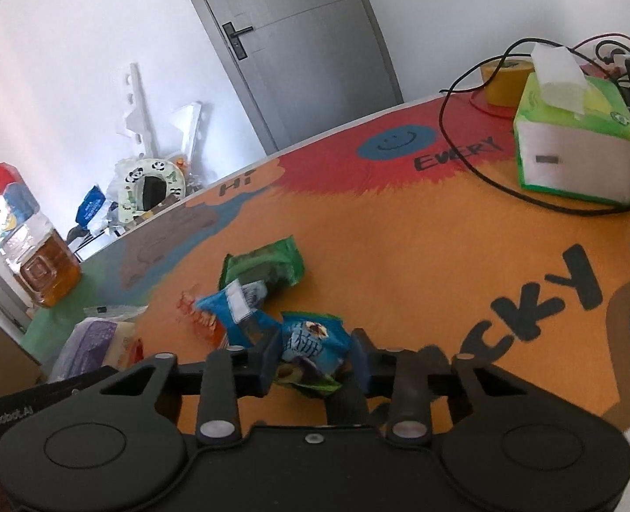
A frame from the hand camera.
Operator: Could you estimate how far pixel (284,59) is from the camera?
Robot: Roughly 155.1 cm from the viewpoint.
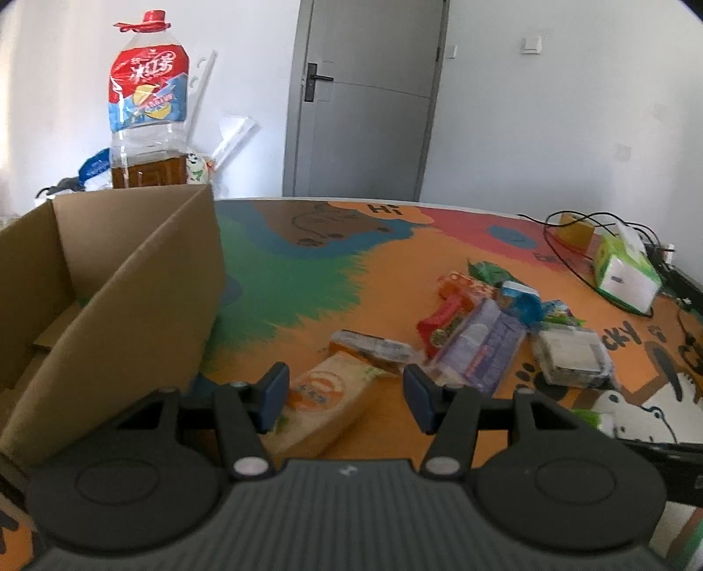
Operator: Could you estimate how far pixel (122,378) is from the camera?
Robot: Roughly 8.3 cm from the viewpoint.
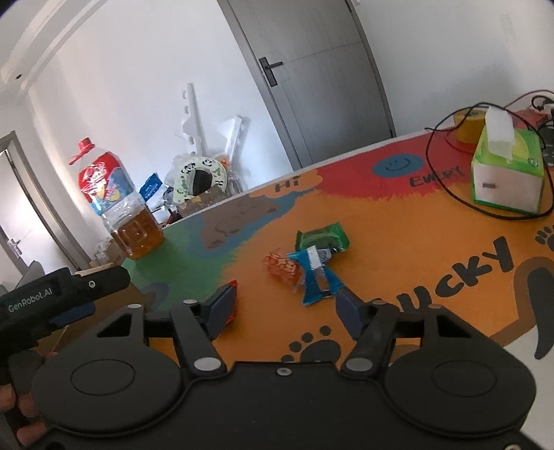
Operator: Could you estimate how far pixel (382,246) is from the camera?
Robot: Roughly 28.0 cm from the viewpoint.
